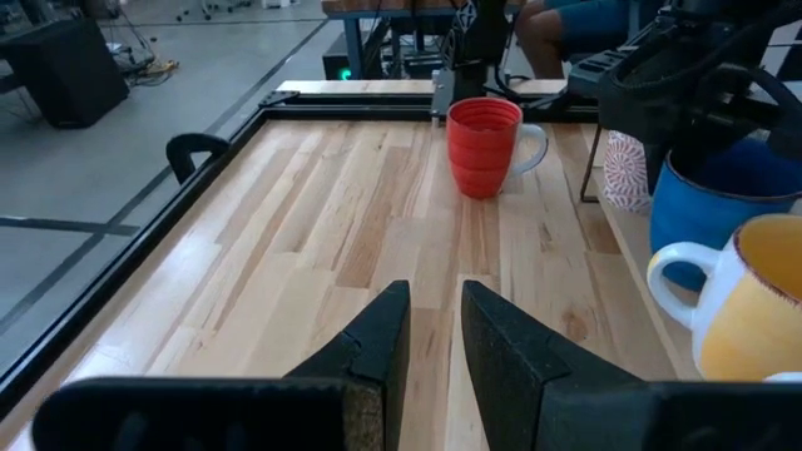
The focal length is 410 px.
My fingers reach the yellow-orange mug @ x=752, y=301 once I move 6.9 inches right, 2.1 inches down and 3.6 inches forward.
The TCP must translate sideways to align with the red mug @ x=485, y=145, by 3.1 inches right.
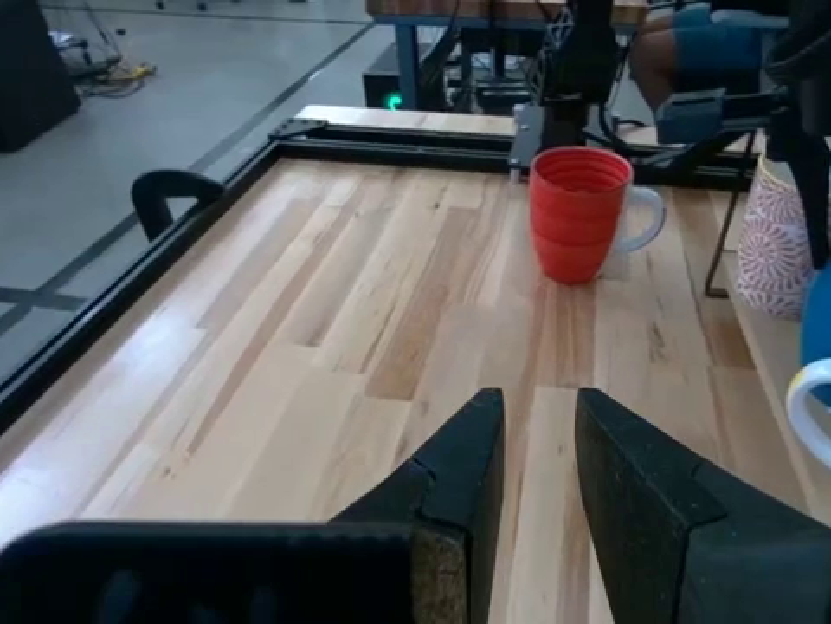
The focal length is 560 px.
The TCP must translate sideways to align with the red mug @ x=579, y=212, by 2.2 inches right.
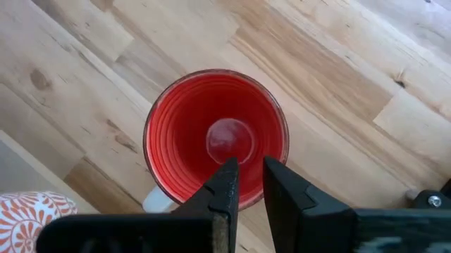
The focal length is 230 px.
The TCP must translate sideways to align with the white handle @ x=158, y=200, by 2.3 inches left.
